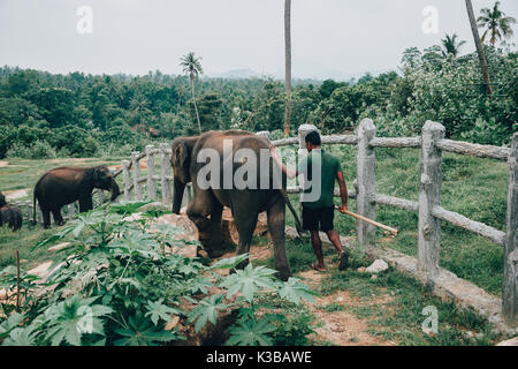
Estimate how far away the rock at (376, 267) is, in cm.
509.8
